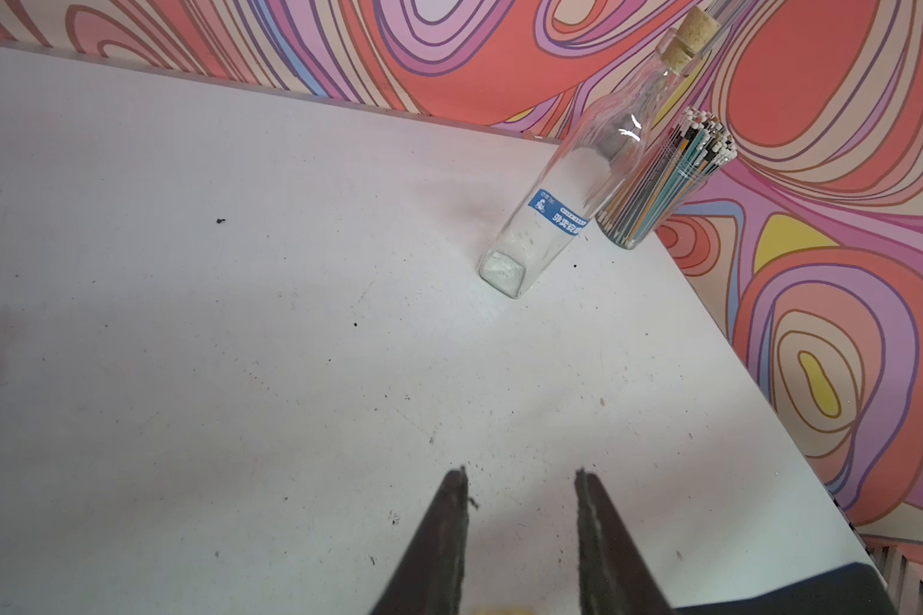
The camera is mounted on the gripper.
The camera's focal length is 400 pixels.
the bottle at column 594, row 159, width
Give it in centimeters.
~5.4 centimeters

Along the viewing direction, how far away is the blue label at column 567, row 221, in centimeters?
~33.6 centimeters

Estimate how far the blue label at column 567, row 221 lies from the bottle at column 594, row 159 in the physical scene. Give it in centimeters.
~5.5 centimeters

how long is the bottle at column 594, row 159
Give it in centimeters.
~27.0 centimeters

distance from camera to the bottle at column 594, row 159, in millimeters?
~302 millimeters

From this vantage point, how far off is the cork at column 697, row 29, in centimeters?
~25.3 centimeters

